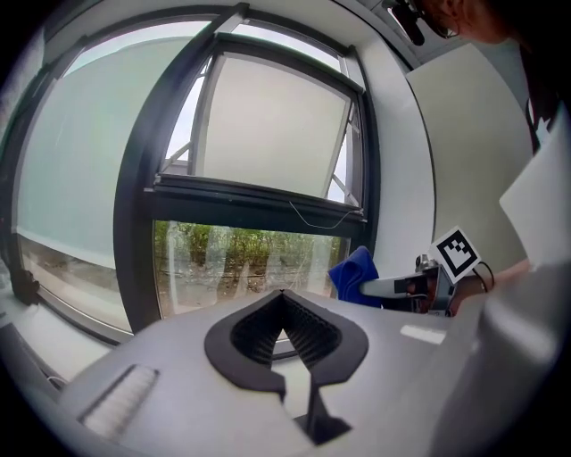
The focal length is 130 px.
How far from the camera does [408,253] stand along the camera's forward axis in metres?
0.41

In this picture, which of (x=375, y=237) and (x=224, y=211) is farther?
(x=375, y=237)

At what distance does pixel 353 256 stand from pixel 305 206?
10.89 inches

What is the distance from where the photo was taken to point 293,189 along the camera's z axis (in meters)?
0.72

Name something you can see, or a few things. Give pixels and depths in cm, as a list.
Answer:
- cloth [354, 272]: 19.8 cm

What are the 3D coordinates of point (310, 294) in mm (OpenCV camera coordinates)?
(20, 53, 98)

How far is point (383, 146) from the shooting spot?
0.53m

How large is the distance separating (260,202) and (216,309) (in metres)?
0.35

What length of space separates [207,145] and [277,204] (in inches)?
19.29

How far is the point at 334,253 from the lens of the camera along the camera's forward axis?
2.371ft

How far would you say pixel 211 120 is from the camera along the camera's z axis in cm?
50.0

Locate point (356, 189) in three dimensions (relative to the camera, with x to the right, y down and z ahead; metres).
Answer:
(0.360, -0.184, 0.610)

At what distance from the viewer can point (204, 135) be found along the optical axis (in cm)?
52.3

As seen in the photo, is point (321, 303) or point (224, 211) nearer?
point (321, 303)

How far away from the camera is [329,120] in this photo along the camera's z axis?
65.8 cm

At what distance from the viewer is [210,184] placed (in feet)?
1.14

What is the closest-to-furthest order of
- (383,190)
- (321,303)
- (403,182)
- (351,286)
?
(321,303) < (351,286) < (403,182) < (383,190)

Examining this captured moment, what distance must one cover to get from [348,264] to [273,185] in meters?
0.58
